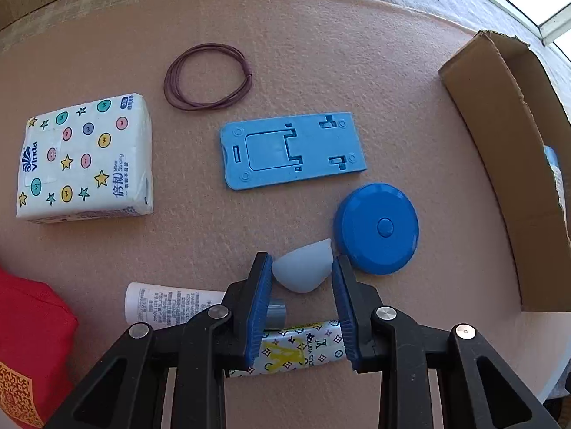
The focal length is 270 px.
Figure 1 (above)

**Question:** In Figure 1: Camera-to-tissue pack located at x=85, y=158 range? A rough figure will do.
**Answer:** roughly 86mm

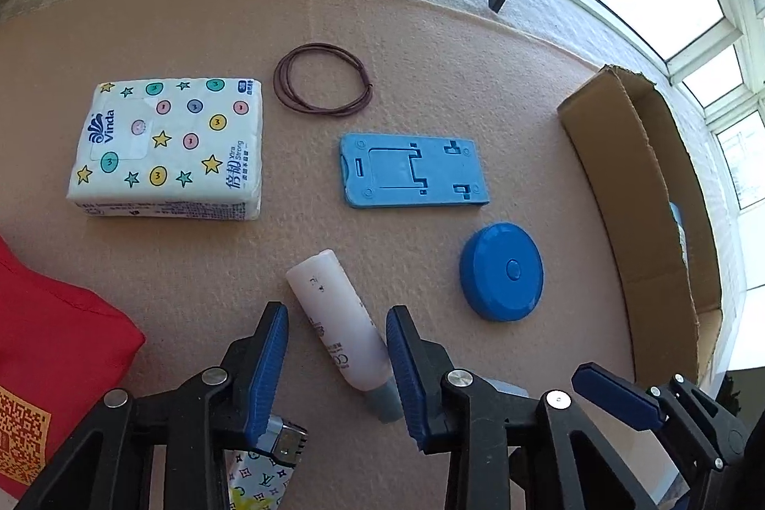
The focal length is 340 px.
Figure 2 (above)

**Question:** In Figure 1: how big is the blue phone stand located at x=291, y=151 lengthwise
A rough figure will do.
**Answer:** roughly 77mm

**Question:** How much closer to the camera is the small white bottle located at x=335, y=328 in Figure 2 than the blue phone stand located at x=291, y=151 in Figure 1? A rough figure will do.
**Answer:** 23mm

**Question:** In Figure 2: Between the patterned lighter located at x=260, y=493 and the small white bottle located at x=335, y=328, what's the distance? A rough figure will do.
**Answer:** roughly 73mm

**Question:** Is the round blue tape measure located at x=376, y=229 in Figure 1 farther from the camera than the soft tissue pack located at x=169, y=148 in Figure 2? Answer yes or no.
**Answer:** yes

